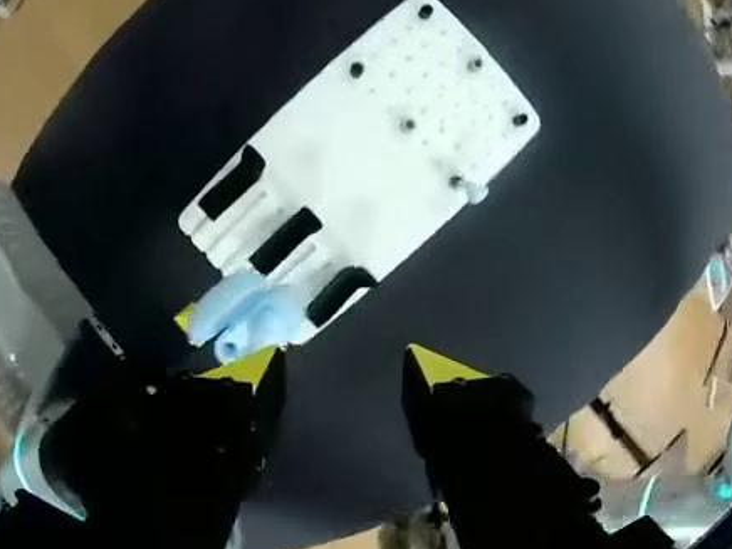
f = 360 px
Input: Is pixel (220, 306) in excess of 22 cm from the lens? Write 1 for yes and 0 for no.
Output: 0
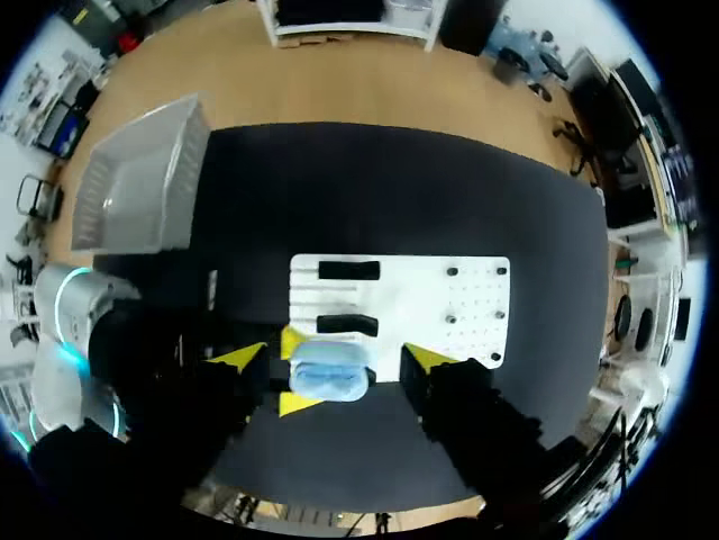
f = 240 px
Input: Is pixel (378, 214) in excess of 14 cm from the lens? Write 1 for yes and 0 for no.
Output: 1
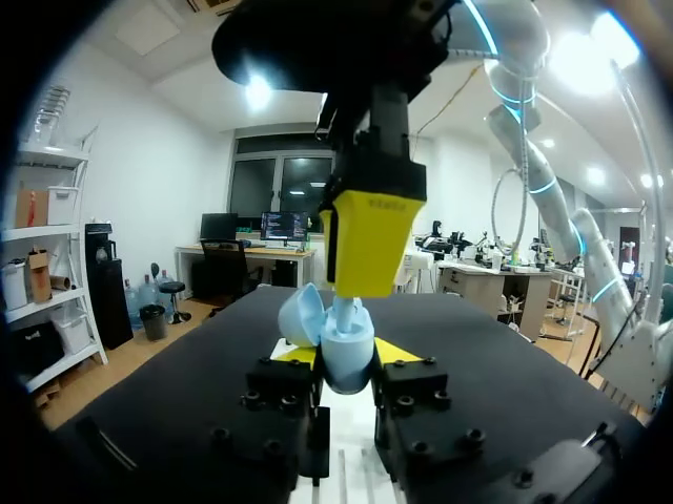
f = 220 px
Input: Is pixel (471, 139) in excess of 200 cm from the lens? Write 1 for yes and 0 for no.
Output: 1
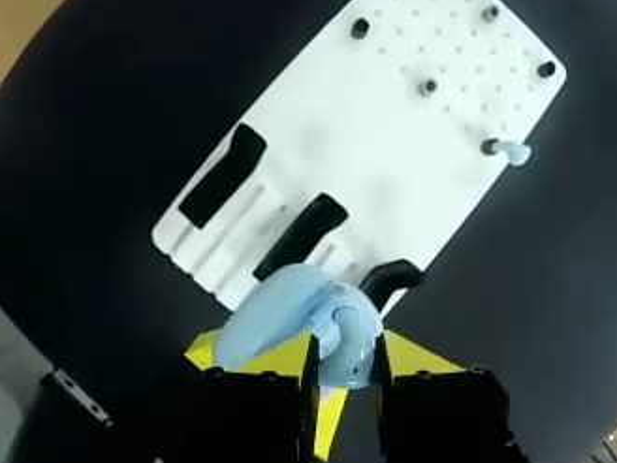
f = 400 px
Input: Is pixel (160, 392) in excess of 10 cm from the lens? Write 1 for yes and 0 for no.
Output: 1
